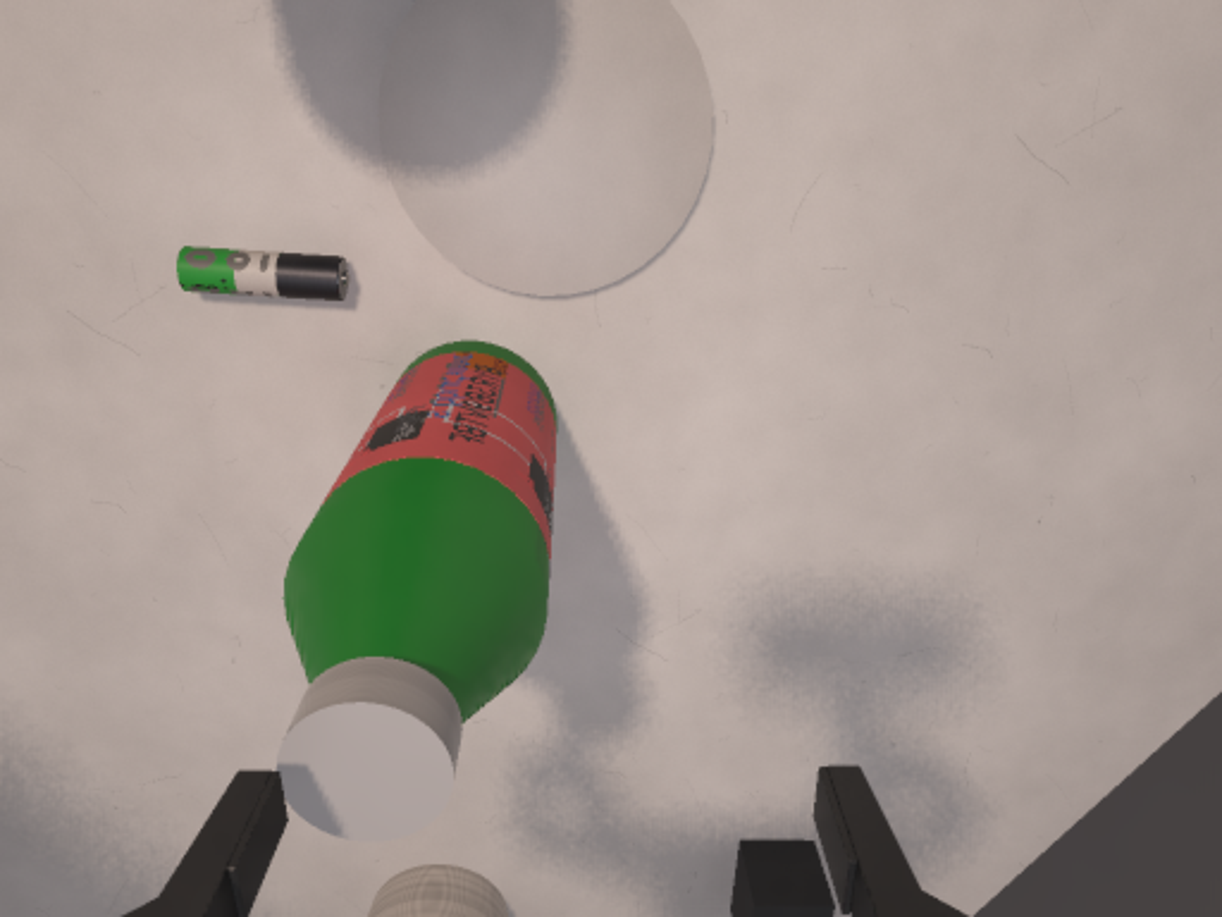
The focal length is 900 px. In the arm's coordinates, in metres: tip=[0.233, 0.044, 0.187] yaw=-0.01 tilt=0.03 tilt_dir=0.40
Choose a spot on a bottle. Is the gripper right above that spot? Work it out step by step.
Bottle: pixel (418, 591)
Spot straight below the gripper: (563, 415)
Gap right in the image ≈ -0.026 m
Gap up in the image ≈ 0.016 m (measured in the arm's xy plane; from this camera angle, the point appears below the landing spot)
Image right, in the arm's axes = (cos(yaw), sin(yaw)) = (cos(-0.01), sin(-0.01)) = (1.000, -0.010)
Image up, in the arm's axes = (-sin(yaw), cos(yaw)) = (0.010, 1.000)
Move = gap right × image right + gap up × image up = -0.026 × (1.000, -0.010) + 0.016 × (0.010, 1.000) = (-0.026, 0.016) m
Goal = tip + move = (0.233, 0.044) + (-0.026, 0.016) = (0.207, 0.060) m
Length of the move = √((-0.026)² + 0.016²) = 0.031 m
Lined up (within 0.02 m)? 0.031 ≥ 0.02, so no
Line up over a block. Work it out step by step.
Block: pixel (781, 879)
Spot straight below the gripper: (563, 415)
Gap right in the image ≈ 0.088 m
Gap up in the image ≈ -0.199 m
Image right, in the arm's axes = (cos(yaw), sin(yaw)) = (cos(-0.01), sin(-0.01)) = (1.000, -0.010)
Image up, in the arm's axes = (-sin(yaw), cos(yaw)) = (0.010, 1.000)
Move = gap right × image right + gap up × image up = 0.088 × (1.000, -0.010) + (-0.199) × (0.010, 1.000) = (0.086, -0.200) m
Goal = tip + move = (0.233, 0.044) + (0.086, -0.200) = (0.319, -0.156) m
Length of the move = √(0.086² + (-0.200)²) = 0.218 m
Already lined up (within 0.02 m)? 0.218 ≥ 0.02, so no
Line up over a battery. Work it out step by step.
Battery: pixel (263, 273)
Spot straight below the gripper: (563, 415)
Gap right in the image ≈ -0.093 m
Gap up in the image ≈ 0.053 m
Image right, in the arm's axes = (cos(yaw), sin(yaw)) = (cos(-0.01), sin(-0.01)) = (1.000, -0.010)
Image up, in the arm's axes = (-sin(yaw), cos(yaw)) = (0.010, 1.000)
Move = gap right × image right + gap up × image up = -0.093 × (1.000, -0.010) + 0.053 × (0.010, 1.000) = (-0.092, 0.054) m
Goal = tip + move = (0.233, 0.044) + (-0.092, 0.054) = (0.141, 0.098) m
Length of the move = √((-0.092)² + 0.054²) = 0.107 m
Already lined up (within 0.02 m)? 0.107 ≥ 0.02, so no
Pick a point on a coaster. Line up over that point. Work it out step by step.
Coaster: pixel (545, 134)
Spot straight below the gripper: (563, 415)
Gap right in the image ≈ -0.004 m
Gap up in the image ≈ 0.094 m
Image right, in the arm's axes = (cos(yaw), sin(yaw)) = (cos(-0.01), sin(-0.01)) = (1.000, -0.010)
Image up, in the arm's axes = (-sin(yaw), cos(yaw)) = (0.010, 1.000)
Move = gap right × image right + gap up × image up = -0.004 × (1.000, -0.010) + 0.094 × (0.010, 1.000) = (-0.003, 0.094) m
Goal = tip + move = (0.233, 0.044) + (-0.003, 0.094) = (0.230, 0.138) m
Length of the move = √((-0.003)² + 0.094²) = 0.094 m
Already lined up (within 0.02 m)? 0.094 ≥ 0.02, so no
